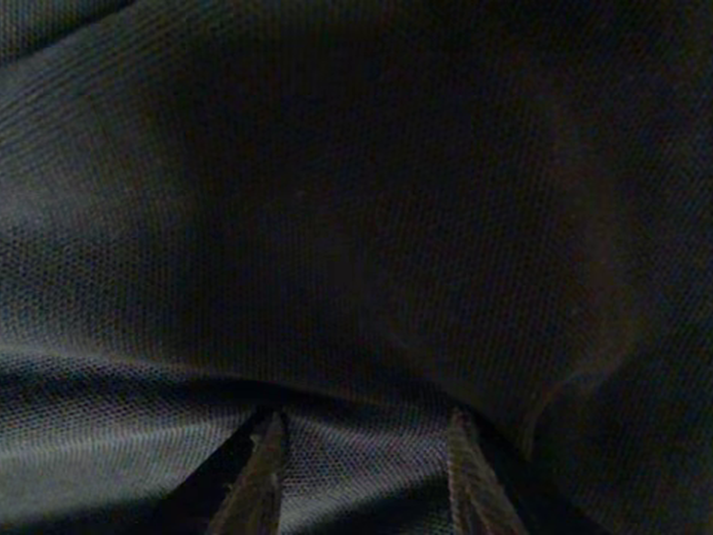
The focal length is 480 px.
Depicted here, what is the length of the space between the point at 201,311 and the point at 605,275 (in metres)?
0.080

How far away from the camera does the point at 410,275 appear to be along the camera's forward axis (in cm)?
9.3

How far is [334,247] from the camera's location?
9.4 cm

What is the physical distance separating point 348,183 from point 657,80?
0.193 ft

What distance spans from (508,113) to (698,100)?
0.035m

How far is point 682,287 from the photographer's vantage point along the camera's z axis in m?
0.094

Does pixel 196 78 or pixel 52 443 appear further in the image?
pixel 52 443

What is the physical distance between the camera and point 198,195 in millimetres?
91

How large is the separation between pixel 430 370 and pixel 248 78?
64 mm

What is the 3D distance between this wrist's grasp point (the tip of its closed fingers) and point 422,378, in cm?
1.6

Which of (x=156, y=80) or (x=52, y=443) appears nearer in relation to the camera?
(x=156, y=80)

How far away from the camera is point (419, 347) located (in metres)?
0.096

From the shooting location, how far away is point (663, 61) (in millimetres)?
82

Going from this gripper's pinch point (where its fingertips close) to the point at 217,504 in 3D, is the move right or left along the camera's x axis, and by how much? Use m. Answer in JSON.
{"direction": "left", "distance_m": 0.020}

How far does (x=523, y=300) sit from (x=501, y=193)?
0.021 meters

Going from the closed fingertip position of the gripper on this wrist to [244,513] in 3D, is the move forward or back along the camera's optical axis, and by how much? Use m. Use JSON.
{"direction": "back", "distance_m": 0.029}

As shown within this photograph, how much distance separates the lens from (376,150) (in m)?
0.089

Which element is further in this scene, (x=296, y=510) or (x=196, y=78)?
(x=296, y=510)

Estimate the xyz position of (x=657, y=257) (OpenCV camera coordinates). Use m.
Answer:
(0.060, -0.002, 0.094)

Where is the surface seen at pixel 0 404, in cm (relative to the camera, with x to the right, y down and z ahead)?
(-7.6, 3.0, 10.5)

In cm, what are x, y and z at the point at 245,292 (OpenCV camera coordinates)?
(-2.2, 0.5, 9.5)

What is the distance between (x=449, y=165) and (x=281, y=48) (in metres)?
0.036

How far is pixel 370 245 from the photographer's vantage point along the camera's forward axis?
3.67 inches

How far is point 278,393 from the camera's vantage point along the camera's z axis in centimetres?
9.9

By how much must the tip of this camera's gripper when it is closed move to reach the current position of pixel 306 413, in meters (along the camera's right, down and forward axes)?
(-0.013, -0.004, 0.005)
